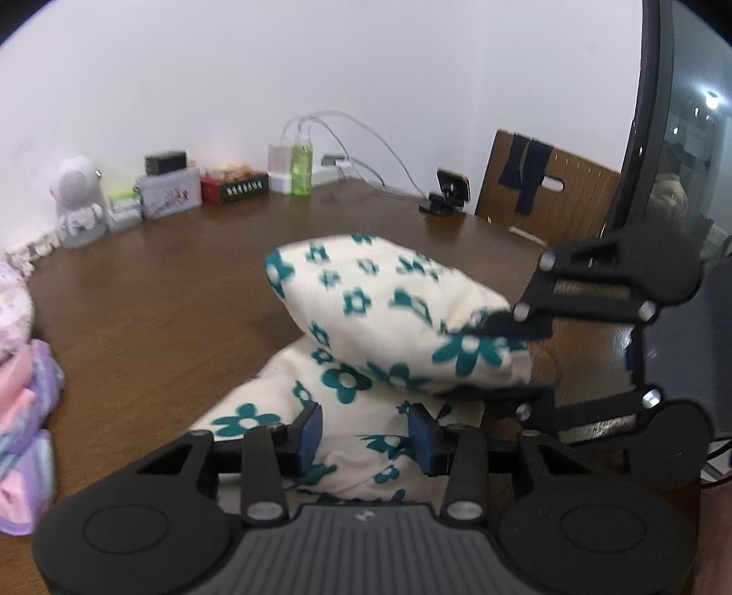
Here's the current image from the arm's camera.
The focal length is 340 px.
What's the camera's distance to pixel x=116, y=423?
A. 16.4 cm
B. 8.5 cm

A

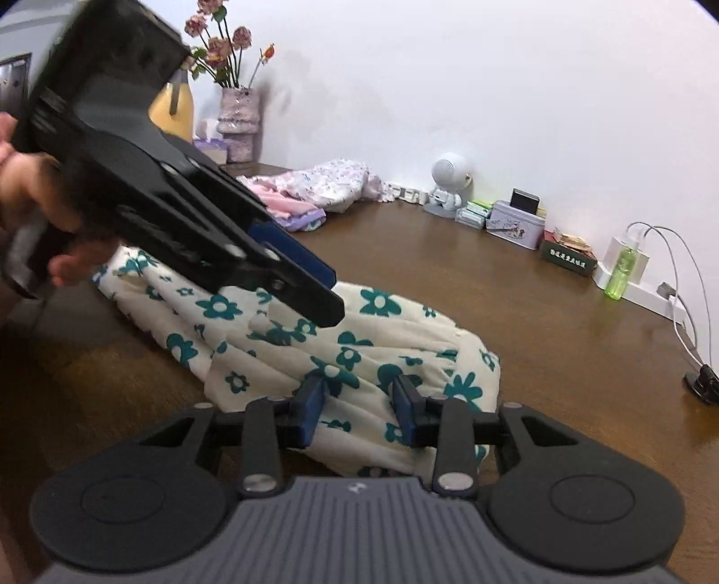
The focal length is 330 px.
What's the camera's distance to pixel x=178, y=444?
A. 7.6 cm
B. 1.7 cm
C. 4.7 cm
D. 2.8 cm

A

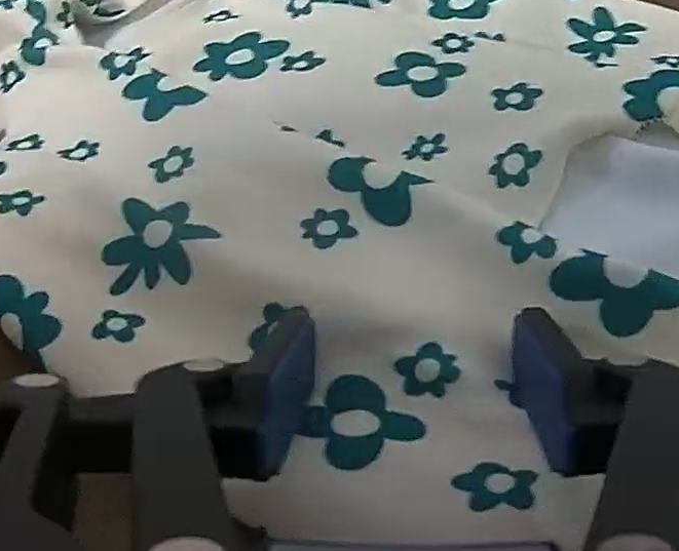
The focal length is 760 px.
What's the camera's distance to pixel x=423, y=324?
A. 36.6 cm
B. 23.6 cm
C. 15.3 cm
D. 56.8 cm

C

